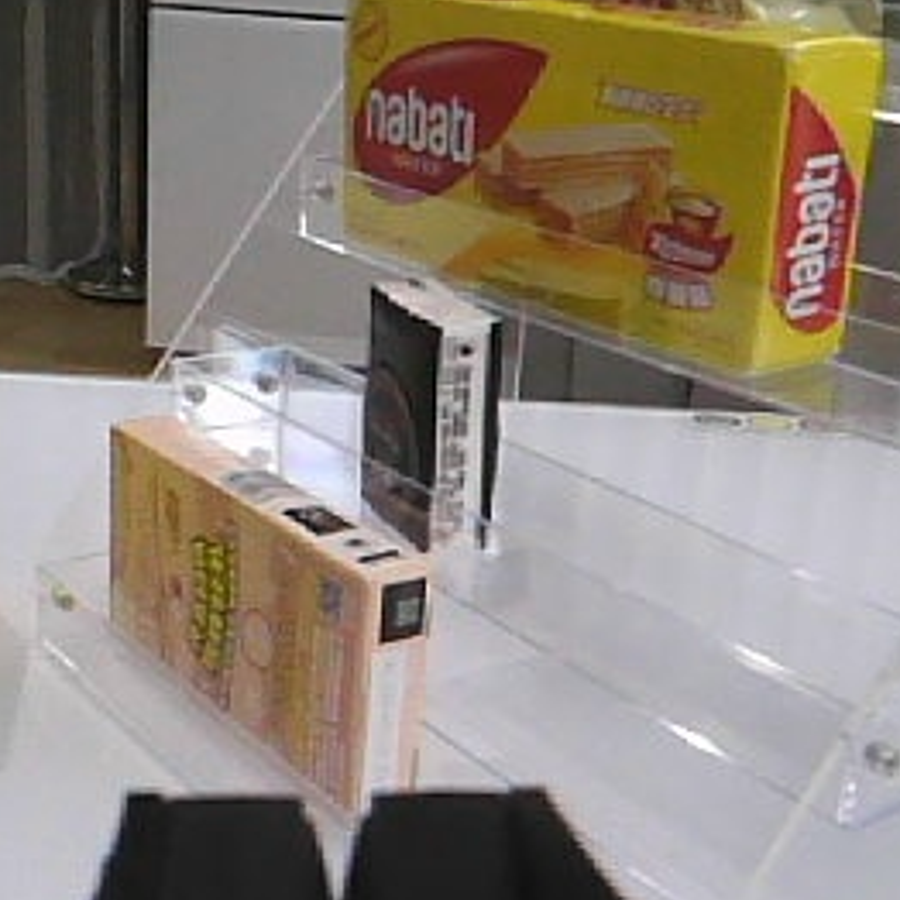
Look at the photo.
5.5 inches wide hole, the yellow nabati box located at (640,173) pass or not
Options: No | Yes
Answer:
Yes
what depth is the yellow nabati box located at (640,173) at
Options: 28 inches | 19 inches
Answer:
19 inches
